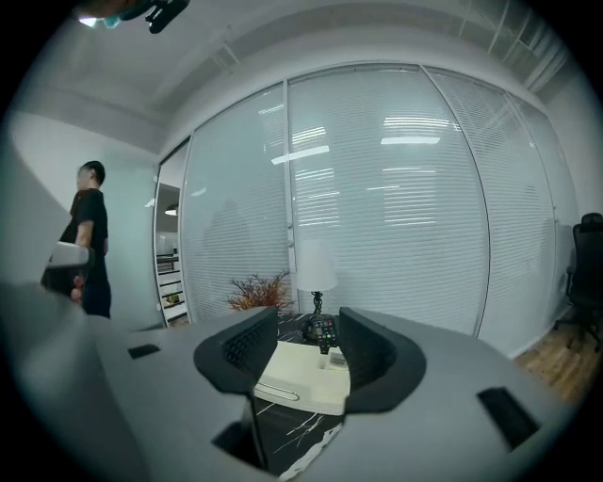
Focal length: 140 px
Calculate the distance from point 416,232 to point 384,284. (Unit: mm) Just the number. 284
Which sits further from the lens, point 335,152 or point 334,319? point 335,152
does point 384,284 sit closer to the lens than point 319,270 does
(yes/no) No.
